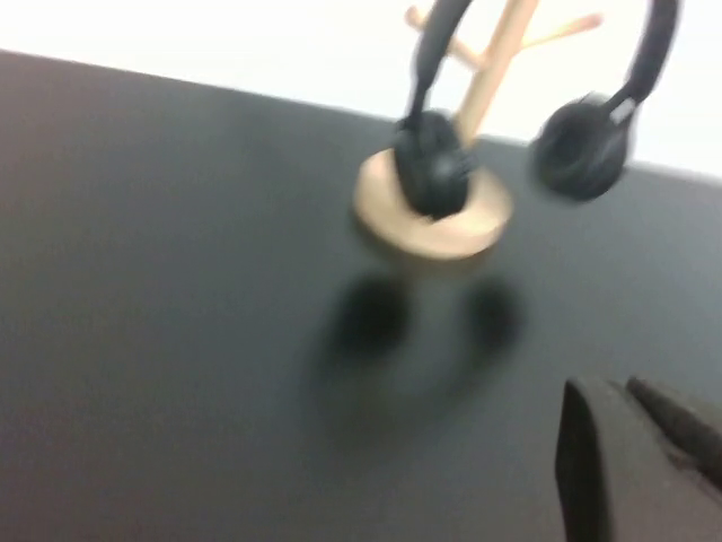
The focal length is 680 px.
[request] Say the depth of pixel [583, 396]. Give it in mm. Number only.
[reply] 105
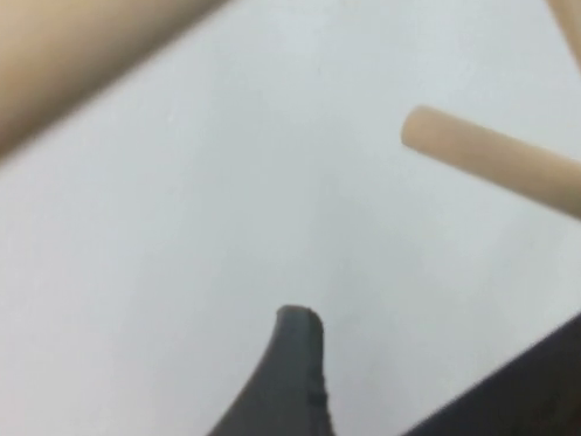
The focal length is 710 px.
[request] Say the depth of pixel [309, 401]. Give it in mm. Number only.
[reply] 82
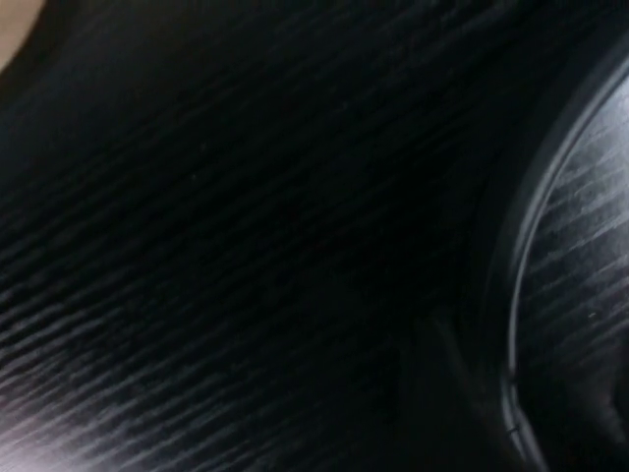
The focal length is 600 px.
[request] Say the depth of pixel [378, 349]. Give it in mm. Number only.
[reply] 116
